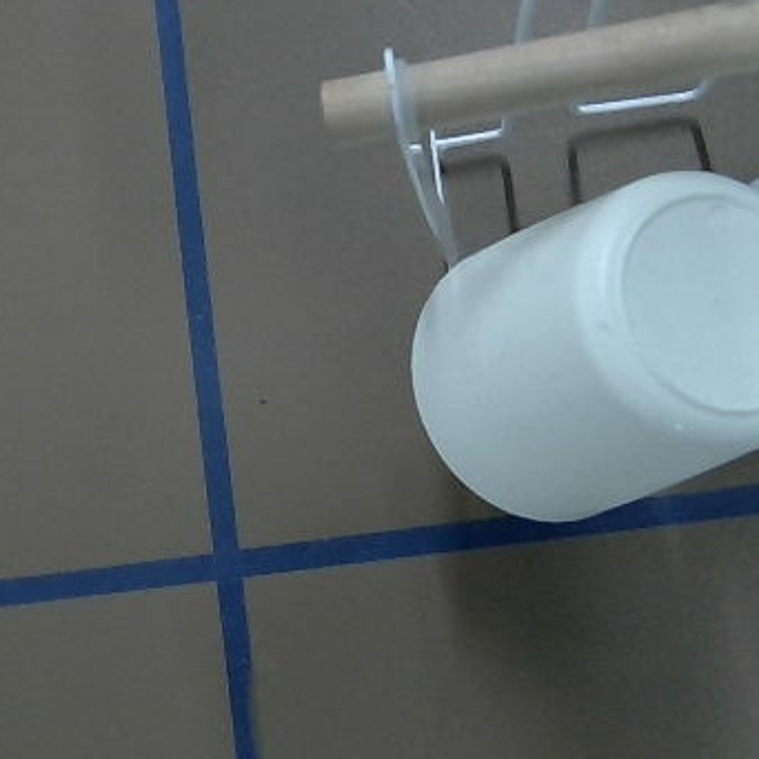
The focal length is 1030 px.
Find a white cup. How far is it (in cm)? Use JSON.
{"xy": [638, 340], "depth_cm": 19.2}
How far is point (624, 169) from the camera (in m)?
0.357
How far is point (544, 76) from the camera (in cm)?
19.3
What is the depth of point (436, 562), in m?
0.357
